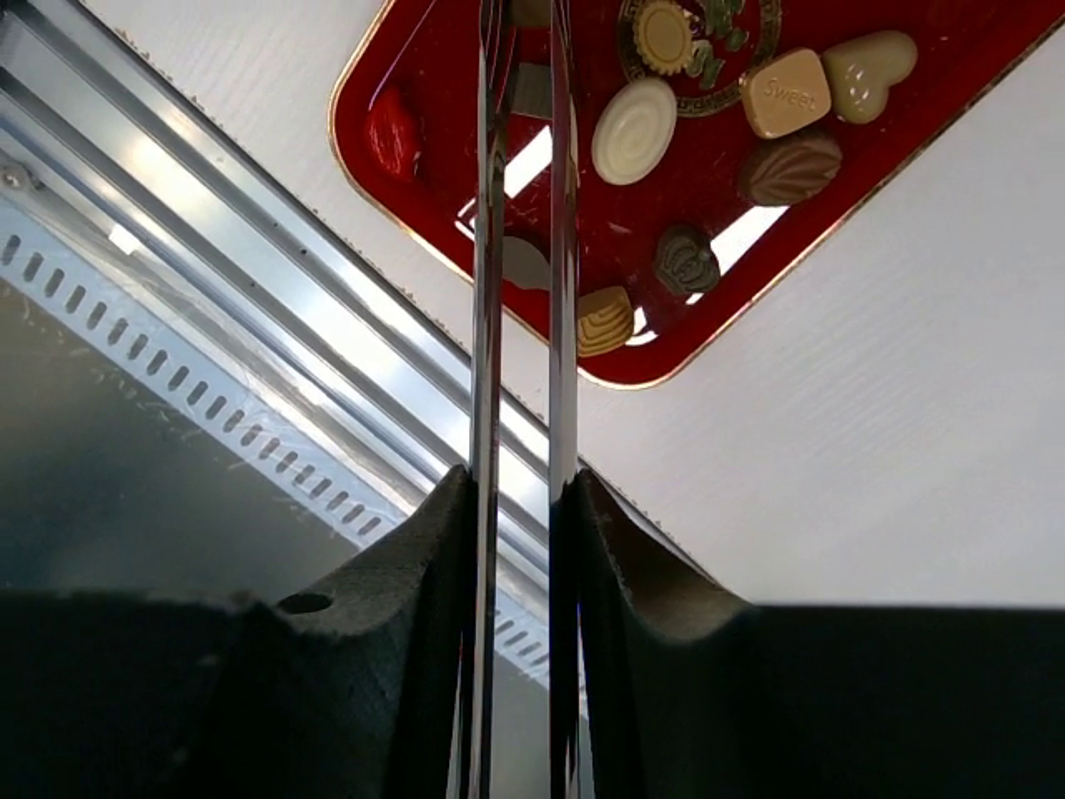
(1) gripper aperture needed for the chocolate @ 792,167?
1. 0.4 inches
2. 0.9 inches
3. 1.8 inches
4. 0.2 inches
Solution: 2
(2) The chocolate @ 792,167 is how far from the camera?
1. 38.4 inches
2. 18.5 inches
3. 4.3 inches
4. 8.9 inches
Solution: 4
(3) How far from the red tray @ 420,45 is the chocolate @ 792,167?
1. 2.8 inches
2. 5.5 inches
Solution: 2
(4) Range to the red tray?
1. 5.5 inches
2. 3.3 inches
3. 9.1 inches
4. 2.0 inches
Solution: 3
